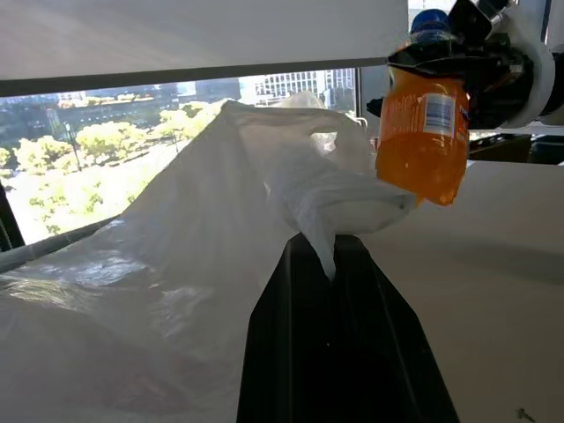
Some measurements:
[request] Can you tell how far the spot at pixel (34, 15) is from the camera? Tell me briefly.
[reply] It's about 0.585 meters away.
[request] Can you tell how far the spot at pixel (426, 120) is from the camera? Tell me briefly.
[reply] It's about 0.230 meters away.
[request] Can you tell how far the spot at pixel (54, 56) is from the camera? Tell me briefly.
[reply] It's about 0.615 meters away.
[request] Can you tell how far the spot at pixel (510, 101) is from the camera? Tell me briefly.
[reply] It's about 0.266 meters away.
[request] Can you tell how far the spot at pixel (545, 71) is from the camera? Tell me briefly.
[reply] It's about 0.258 meters away.
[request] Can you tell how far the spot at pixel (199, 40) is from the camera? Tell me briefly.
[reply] It's about 0.772 meters away.
